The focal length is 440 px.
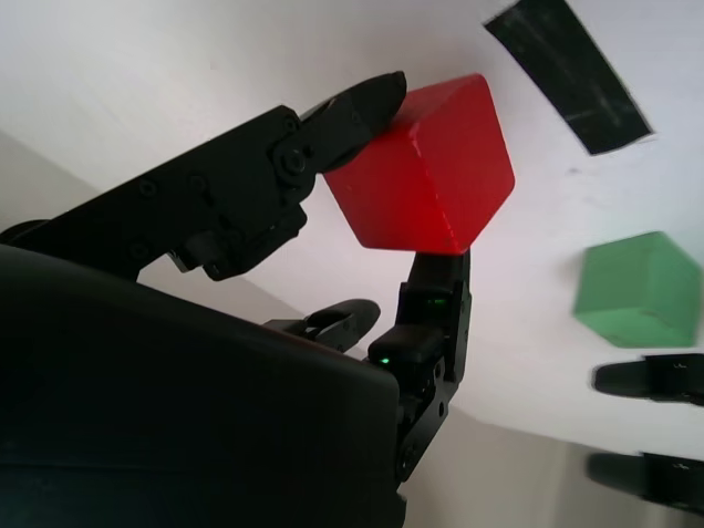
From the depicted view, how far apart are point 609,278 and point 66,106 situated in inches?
18.81

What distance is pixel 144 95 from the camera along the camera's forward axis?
337 mm

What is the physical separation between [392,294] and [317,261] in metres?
0.10

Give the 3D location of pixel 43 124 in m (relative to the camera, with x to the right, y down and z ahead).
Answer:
(-0.341, -0.154, 0.485)

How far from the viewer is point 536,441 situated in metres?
1.20

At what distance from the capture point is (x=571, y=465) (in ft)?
4.08

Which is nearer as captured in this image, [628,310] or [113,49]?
[628,310]

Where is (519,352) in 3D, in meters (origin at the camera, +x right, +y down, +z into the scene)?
(0.196, 0.103, 0.502)

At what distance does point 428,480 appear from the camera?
1.06 metres

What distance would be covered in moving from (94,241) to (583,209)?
0.25 metres

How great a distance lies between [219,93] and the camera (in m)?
0.29

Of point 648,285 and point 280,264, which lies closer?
point 648,285

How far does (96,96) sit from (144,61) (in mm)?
105

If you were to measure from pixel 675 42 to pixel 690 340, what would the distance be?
16.1cm

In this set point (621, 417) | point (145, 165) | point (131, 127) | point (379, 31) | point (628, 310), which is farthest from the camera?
point (621, 417)

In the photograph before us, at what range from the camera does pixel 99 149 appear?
0.48 m

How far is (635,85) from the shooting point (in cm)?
17.2

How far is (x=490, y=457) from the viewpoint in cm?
113.4

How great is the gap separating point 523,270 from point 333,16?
0.749 ft

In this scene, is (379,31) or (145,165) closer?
(379,31)

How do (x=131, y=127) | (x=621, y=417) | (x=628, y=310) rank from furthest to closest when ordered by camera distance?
(x=621, y=417)
(x=131, y=127)
(x=628, y=310)

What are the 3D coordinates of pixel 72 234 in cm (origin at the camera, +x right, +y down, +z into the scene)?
(-4.3, -0.5, 6.8)

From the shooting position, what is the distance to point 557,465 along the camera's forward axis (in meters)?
1.22
